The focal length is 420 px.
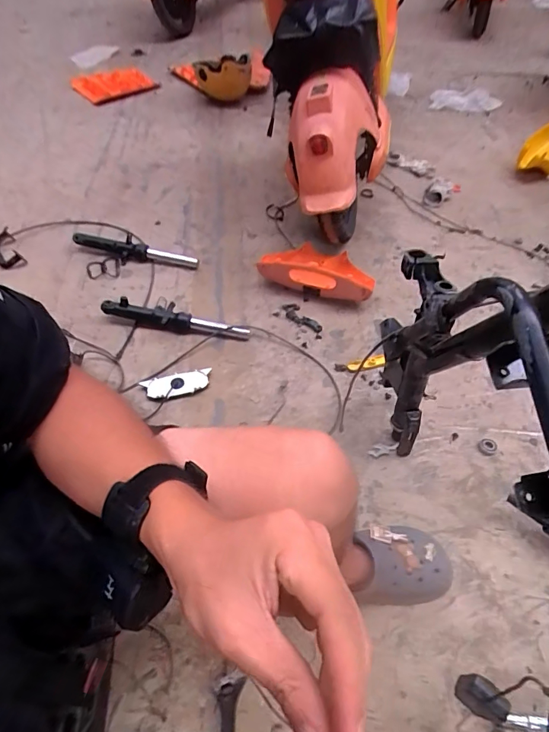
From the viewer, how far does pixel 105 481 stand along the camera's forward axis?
29.4cm

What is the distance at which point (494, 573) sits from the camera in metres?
0.704

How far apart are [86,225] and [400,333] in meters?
1.060

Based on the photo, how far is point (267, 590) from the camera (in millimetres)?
199

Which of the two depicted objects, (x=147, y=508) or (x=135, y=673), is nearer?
(x=147, y=508)

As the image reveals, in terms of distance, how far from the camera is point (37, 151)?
1.406 m

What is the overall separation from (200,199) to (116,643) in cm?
122.8

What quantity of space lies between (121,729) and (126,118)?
186.8 centimetres

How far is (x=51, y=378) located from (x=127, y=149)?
1536 millimetres

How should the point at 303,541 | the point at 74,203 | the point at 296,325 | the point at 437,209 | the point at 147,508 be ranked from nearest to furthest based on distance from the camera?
the point at 303,541 → the point at 147,508 → the point at 296,325 → the point at 74,203 → the point at 437,209

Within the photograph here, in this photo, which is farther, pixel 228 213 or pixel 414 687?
pixel 228 213

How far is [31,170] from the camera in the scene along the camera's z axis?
1362 mm

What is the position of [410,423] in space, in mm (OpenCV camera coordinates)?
(247, 105, 772)

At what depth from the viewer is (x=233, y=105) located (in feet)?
5.726

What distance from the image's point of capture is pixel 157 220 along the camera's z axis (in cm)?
128.4

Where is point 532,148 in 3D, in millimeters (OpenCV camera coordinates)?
(1073, -908, 1771)

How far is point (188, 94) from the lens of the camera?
5.747 ft

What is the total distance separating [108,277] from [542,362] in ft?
3.489

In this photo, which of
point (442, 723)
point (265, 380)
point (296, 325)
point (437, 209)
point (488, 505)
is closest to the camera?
point (442, 723)

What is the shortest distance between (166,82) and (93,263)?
1.199 meters

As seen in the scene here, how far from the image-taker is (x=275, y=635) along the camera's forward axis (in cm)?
19.4

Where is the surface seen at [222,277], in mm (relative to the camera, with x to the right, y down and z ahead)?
(-145, -244, 1170)

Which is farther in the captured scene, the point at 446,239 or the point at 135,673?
the point at 446,239
